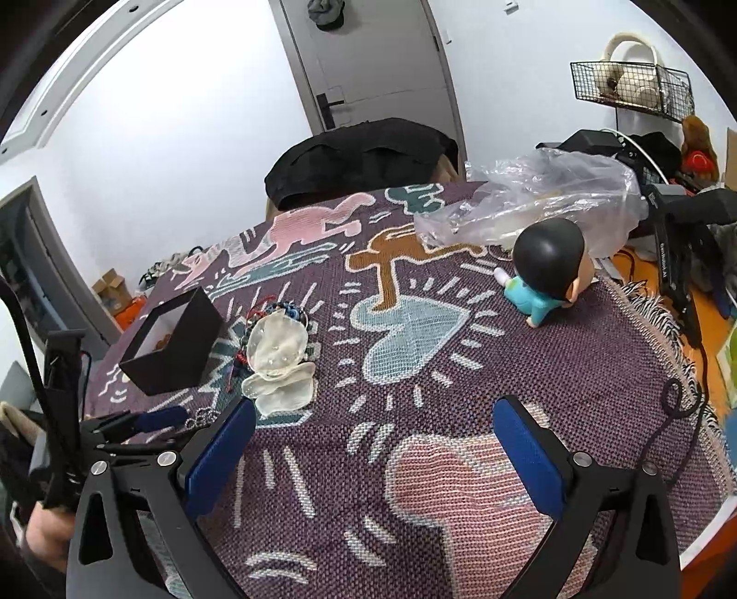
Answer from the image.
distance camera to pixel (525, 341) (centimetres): 20.1
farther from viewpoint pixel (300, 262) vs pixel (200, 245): pixel (200, 245)
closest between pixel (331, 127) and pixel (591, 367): pixel (591, 367)
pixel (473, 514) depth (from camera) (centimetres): 12.3
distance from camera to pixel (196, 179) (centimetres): 143.8
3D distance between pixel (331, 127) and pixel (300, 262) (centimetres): 140.6
